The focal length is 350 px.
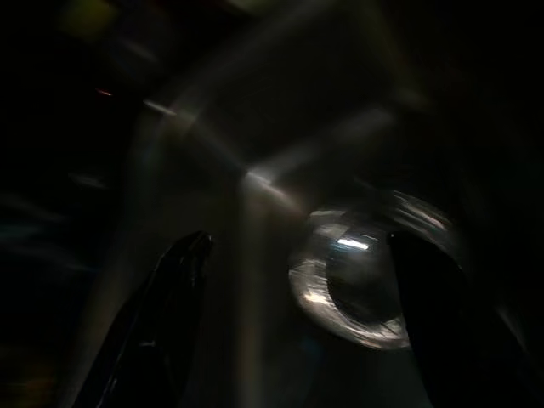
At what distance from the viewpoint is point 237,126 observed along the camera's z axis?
0.521 metres

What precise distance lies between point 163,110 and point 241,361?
1.195 feet

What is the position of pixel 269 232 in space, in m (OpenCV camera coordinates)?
(-0.007, 0.048, 0.540)

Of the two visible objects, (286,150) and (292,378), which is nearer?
(292,378)

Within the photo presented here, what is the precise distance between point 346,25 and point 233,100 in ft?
0.590

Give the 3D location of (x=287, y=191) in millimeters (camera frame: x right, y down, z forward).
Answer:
(23, -16, 570)

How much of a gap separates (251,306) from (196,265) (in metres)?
0.399

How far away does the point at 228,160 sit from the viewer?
0.537 meters

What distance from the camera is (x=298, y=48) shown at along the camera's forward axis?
17.52 inches

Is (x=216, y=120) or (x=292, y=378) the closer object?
(x=292, y=378)

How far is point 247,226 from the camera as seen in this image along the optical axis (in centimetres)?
53.8

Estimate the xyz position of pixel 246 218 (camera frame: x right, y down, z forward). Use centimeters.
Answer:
(-4.3, 2.6, 54.5)

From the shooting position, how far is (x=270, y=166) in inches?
22.51

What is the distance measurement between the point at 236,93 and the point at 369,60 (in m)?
0.184

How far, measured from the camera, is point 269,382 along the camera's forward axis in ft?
1.376

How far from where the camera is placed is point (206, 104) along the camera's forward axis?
1.630 feet

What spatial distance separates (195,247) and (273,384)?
0.387 m

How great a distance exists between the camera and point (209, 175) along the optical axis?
1.693 feet

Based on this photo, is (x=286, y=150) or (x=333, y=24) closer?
(x=333, y=24)

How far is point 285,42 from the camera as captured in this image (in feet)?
1.451

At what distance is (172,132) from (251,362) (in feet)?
1.064
